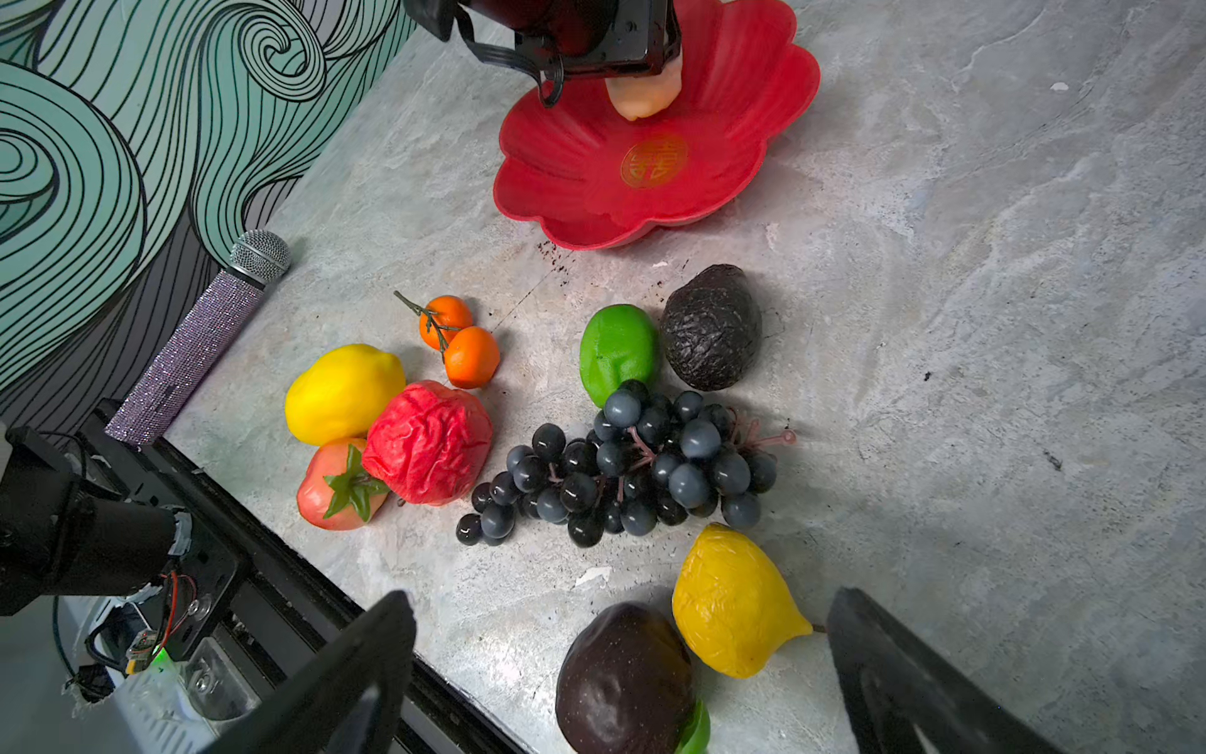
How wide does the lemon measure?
approx. 48 mm
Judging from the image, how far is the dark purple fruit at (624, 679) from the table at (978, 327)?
approx. 242 mm
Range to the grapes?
approx. 219 mm
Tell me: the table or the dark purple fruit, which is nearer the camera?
the dark purple fruit
